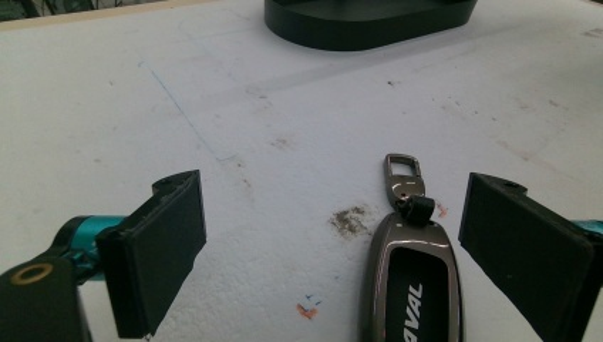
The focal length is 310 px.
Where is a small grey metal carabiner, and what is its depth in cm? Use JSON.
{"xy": [404, 185], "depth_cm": 18.2}
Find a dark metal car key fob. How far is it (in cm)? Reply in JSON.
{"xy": [411, 308], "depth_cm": 13.0}
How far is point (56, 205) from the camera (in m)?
0.164
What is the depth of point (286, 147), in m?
0.209
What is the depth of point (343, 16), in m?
0.375
